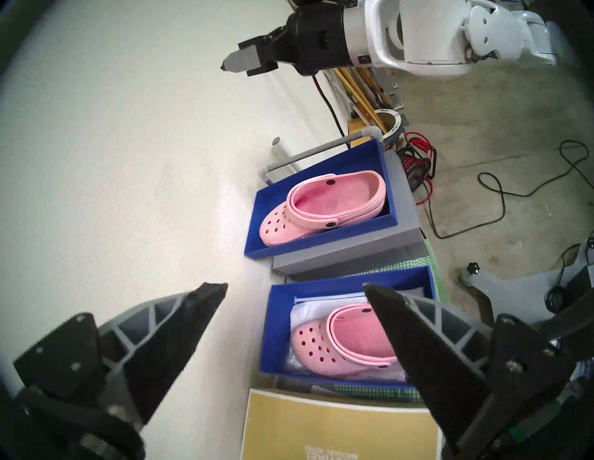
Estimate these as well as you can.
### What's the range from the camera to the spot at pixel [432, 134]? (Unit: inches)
62.3 in

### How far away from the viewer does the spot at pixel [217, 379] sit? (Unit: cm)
36.5 cm

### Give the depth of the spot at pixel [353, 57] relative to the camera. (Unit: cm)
21.6 cm

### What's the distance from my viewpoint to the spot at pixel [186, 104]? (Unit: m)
0.413 m

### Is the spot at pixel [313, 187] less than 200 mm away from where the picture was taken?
no

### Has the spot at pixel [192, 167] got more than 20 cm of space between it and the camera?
yes

